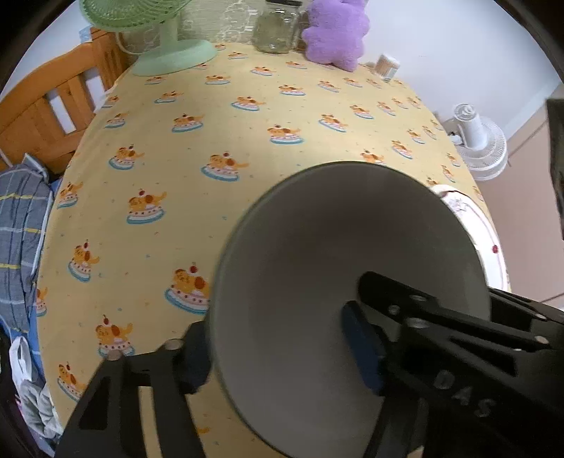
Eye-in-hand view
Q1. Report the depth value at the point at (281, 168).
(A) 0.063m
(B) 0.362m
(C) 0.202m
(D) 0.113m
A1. (C) 0.202m

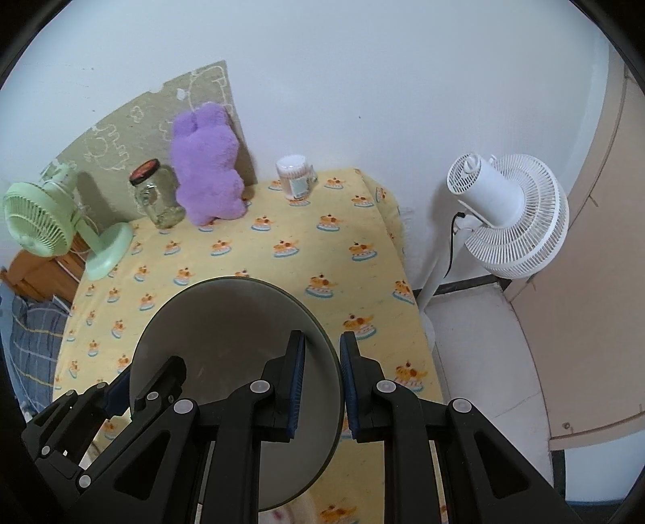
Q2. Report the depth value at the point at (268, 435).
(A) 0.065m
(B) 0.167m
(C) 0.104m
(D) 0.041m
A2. (A) 0.065m

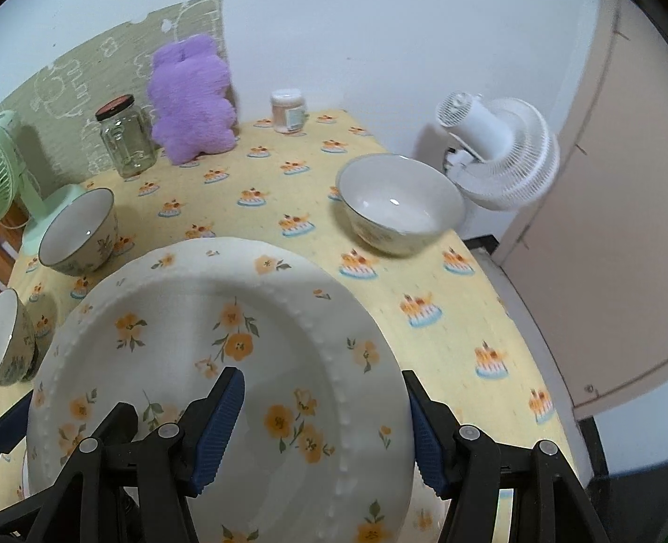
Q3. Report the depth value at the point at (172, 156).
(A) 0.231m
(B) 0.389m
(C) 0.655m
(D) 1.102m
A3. (B) 0.389m

